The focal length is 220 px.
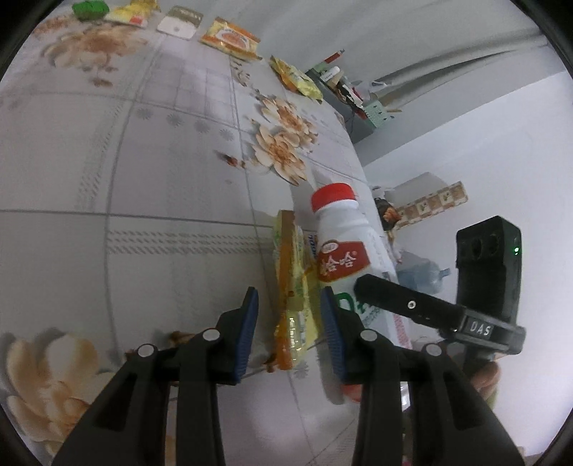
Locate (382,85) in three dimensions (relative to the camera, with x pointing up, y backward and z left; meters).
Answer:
(0.954, -1.002, -0.593)

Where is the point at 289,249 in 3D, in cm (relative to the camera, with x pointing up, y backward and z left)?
(-0.4, -11.8, -0.2)

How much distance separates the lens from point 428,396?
0.047m

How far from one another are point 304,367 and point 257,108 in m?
0.254

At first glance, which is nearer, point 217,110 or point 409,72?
point 217,110

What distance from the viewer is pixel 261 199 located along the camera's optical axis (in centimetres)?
16.7

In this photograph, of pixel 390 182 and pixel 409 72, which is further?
pixel 390 182

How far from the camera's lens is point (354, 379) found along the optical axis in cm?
6.3

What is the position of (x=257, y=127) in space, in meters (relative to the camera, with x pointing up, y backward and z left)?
(0.114, -0.198, 0.029)

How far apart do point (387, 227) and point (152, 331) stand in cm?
154.6

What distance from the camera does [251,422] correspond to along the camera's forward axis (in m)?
0.096

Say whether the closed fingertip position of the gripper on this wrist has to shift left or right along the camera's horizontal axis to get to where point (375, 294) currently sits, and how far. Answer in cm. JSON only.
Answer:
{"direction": "right", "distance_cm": 5.9}

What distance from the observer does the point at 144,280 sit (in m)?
0.090

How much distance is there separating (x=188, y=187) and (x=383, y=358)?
136 mm

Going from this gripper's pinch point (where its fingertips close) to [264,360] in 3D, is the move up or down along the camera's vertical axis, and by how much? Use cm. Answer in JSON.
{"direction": "down", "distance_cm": 3.9}

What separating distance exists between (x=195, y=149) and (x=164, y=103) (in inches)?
2.11

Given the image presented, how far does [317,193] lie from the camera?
0.610 ft

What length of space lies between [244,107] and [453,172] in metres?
1.875

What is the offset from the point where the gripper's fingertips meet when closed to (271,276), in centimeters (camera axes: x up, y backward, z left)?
(1.1, -1.8, 1.0)

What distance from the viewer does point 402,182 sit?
165.9cm

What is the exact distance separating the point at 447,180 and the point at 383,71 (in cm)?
100.7

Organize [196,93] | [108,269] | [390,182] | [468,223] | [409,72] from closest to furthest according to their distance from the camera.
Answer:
[108,269]
[196,93]
[409,72]
[468,223]
[390,182]

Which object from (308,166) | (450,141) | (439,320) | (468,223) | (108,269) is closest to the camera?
(108,269)

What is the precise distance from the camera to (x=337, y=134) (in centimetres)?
35.9

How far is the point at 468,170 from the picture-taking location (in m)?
1.248

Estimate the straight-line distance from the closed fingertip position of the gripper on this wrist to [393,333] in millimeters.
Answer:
84

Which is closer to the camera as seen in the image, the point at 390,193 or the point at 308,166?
the point at 308,166
